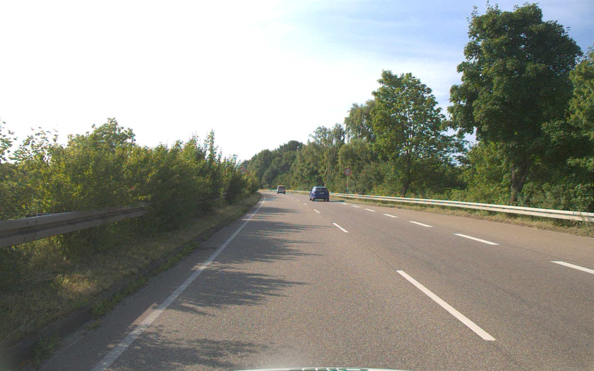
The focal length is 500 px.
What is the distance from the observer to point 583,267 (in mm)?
9875

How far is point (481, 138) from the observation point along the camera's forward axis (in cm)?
2747

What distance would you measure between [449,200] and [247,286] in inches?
1197

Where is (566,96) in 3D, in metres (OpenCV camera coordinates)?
(12.57, -3.87, 23.72)

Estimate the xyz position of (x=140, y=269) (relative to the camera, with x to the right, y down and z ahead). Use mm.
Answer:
(-2606, 1335, 8079)

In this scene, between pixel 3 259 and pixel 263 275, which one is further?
pixel 263 275

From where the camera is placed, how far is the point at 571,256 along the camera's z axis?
11.5 meters

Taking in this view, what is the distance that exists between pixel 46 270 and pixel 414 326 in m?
4.96

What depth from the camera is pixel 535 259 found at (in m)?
11.1

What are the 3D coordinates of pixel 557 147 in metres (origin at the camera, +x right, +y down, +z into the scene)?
(12.73, -1.66, 24.92)

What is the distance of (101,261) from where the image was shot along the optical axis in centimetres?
815

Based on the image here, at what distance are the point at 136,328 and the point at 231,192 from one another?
2560 centimetres

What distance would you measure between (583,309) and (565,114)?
68.9 ft

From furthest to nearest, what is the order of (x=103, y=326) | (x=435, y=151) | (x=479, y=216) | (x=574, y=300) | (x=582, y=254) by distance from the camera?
1. (x=435, y=151)
2. (x=479, y=216)
3. (x=582, y=254)
4. (x=574, y=300)
5. (x=103, y=326)

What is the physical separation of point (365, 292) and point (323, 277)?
49.2 inches

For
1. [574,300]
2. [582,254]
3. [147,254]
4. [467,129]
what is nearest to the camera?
[574,300]

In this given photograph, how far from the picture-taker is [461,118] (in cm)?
2652

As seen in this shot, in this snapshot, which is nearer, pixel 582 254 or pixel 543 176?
pixel 582 254

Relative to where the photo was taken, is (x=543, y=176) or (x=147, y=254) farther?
(x=543, y=176)

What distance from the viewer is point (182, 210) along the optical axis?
13.6 m

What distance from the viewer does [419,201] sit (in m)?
34.6

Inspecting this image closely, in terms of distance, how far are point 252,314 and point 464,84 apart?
2408 centimetres

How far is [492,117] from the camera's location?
2474cm
